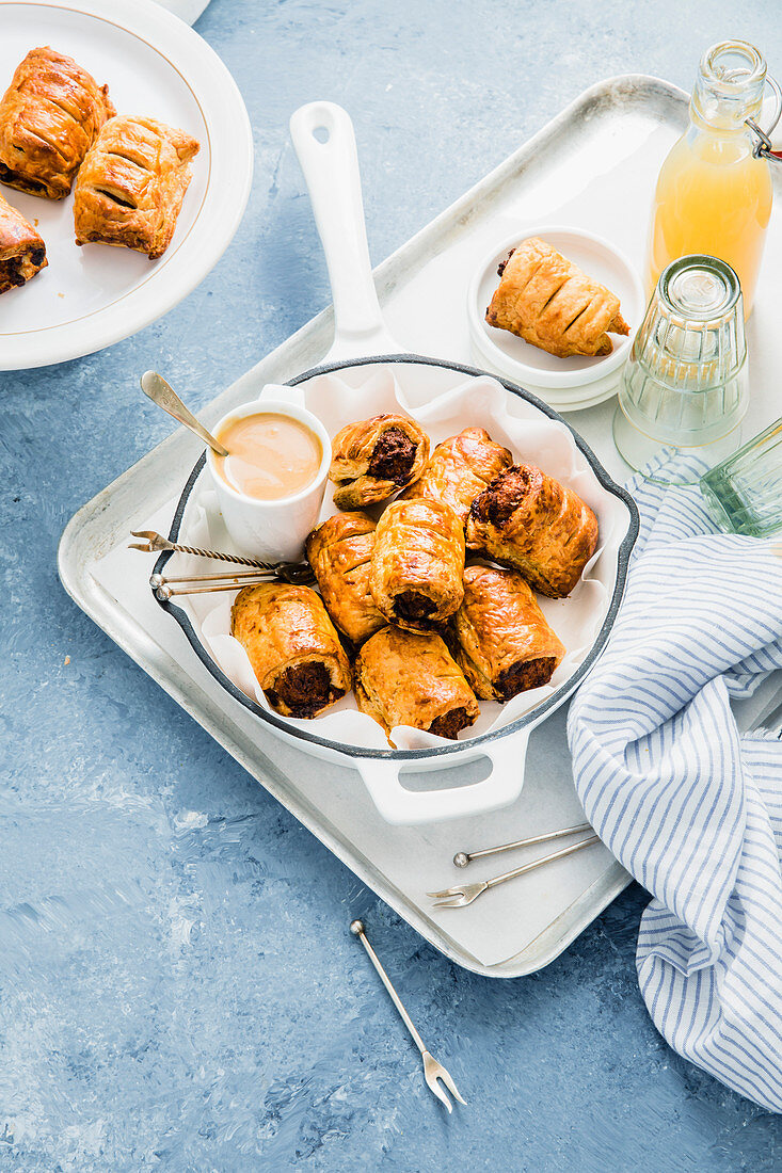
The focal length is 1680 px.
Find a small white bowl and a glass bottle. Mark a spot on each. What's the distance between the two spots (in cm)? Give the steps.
Small white bowl: at (536, 362), depth ≈ 94.8 cm
Glass bottle: at (715, 173), depth ≈ 88.3 cm
Offset in the image plane ≈ 12.7 cm
Depth offset = 94.8 − 88.3 = 6.5 cm
Total distance = √(offset in the image plane² + depth offset²) = √(12.7² + 6.5²) = 14.3 cm
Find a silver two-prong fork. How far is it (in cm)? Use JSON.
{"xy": [428, 1059], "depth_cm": 84.1}
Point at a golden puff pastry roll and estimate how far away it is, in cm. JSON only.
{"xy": [132, 186], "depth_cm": 89.2}
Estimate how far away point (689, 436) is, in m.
0.922
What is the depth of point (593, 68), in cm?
108.3
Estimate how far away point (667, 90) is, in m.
1.046
